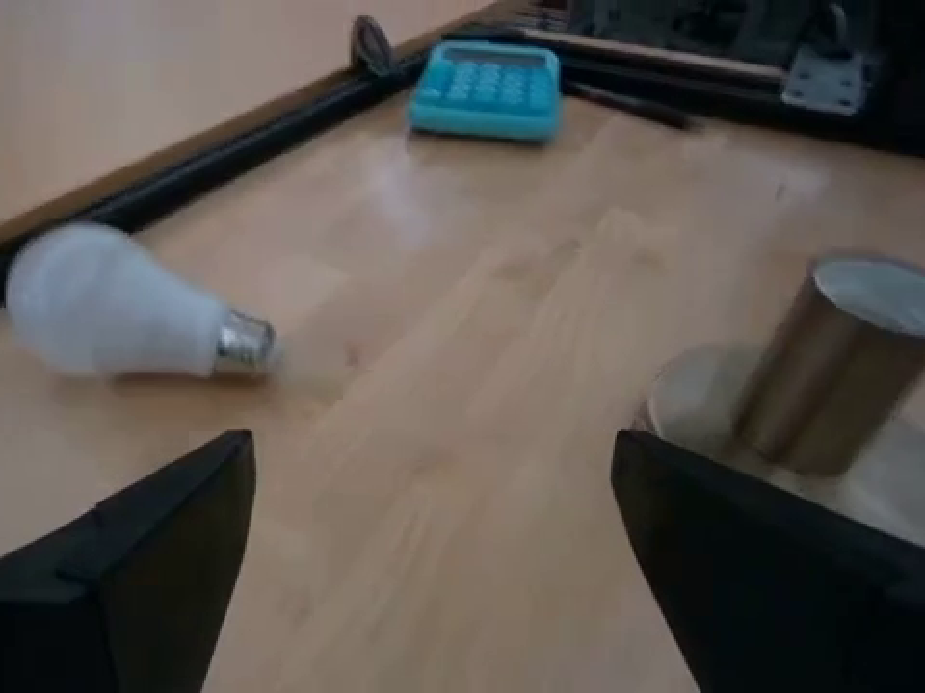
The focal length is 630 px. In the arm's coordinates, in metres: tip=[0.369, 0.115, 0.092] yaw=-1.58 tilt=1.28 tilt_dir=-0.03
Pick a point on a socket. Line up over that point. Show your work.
Socket: pixel (846, 366)
Where the gripper would land: (401, 680)
Gap right in the image ~ 0.126 m
Gap up in the image ~ 0.064 m
Image right, in the arm's axes = (cos(yaw), sin(yaw)) = (cos(-1.58), sin(-1.58)) = (-0.009, -1.000)
Image up, in the arm's axes = (-sin(yaw), cos(yaw)) = (1.000, -0.009)
Move = gap right * image right + gap up * image up = 0.126 * (-0.009, -1.000) + 0.064 * (1.000, -0.009) = (0.063, -0.127) m
New position = tip + move = (0.369, 0.115) + (0.063, -0.127) = (0.432, -0.012) m
Distance to move = sqrt(0.063**2 + (-0.127)**2) = 0.142 m
Lined up to begin with (within 0.02 m)? 0.142 >= 0.02, so no
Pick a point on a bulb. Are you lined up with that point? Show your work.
Bulb: pixel (124, 307)
Where the gripper would land: (401, 680)
Gap right in the image ~ -0.103 m
Gap up in the image ~ 0.120 m
Image right, in the arm's axes = (cos(yaw), sin(yaw)) = (cos(-1.58), sin(-1.58)) = (-0.009, -1.000)
Image up, in the arm's axes = (-sin(yaw), cos(yaw)) = (1.000, -0.009)
Move = gap right * image right + gap up * image up = -0.103 * (-0.009, -1.000) + 0.120 * (1.000, -0.009) = (0.121, 0.102) m
New position = tip + move = (0.369, 0.115) + (0.121, 0.102) = (0.490, 0.217) m
Distance to move = sqrt(0.121**2 + 0.102**2) = 0.158 m
Lined up (within 0.02 m)? 0.158 >= 0.02, so no
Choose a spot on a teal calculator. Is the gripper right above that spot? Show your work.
Teal calculator: pixel (486, 91)
Where the gripper would land: (401, 680)
Gap right in the image ~ 0.070 m
Gap up in the image ~ 0.400 m
Image right, in the arm's axes = (cos(yaw), sin(yaw)) = (cos(-1.58), sin(-1.58)) = (-0.009, -1.000)
Image up, in the arm's axes = (-sin(yaw), cos(yaw)) = (1.000, -0.009)
Move = gap right * image right + gap up * image up = 0.070 * (-0.009, -1.000) + 0.400 * (1.000, -0.009) = (0.399, -0.074) m
New position = tip + move = (0.369, 0.115) + (0.399, -0.074) = (0.768, 0.041) m
Distance to move = sqrt(0.399**2 + (-0.074)**2) = 0.406 m
Lined up (within 0.02 m)? 0.406 >= 0.02, so no
